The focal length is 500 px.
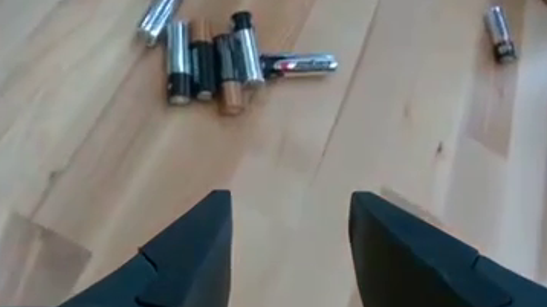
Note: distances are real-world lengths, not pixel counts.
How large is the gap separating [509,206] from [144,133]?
0.251 metres

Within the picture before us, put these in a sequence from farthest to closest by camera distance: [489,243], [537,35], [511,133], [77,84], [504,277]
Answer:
[537,35]
[511,133]
[489,243]
[77,84]
[504,277]

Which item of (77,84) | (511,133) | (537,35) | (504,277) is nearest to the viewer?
(504,277)

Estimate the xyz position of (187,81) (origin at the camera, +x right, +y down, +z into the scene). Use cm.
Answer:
(-4.7, -3.9, 26.5)

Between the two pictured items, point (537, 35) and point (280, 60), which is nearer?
point (280, 60)

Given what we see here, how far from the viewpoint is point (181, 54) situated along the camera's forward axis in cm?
27.0

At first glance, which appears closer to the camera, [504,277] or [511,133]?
[504,277]

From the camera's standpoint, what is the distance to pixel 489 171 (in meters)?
0.353

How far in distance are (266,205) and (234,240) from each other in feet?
0.091

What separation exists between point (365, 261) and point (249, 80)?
0.655ft

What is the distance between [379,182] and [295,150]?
0.058 meters

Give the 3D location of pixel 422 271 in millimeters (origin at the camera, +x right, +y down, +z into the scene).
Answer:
(21, 17, 72)

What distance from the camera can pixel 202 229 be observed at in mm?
85

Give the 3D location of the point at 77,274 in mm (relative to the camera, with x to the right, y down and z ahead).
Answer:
(-89, 54, 220)

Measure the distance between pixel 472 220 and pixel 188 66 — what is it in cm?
20.7

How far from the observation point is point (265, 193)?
0.275 meters

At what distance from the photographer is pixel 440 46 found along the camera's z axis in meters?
0.384

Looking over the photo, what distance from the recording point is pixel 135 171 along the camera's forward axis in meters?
0.248

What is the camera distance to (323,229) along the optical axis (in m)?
0.281

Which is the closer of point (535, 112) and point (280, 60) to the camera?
point (280, 60)

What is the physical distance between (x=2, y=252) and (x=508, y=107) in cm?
35.5

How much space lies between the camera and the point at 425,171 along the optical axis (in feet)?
1.079

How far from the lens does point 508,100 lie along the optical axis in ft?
1.282
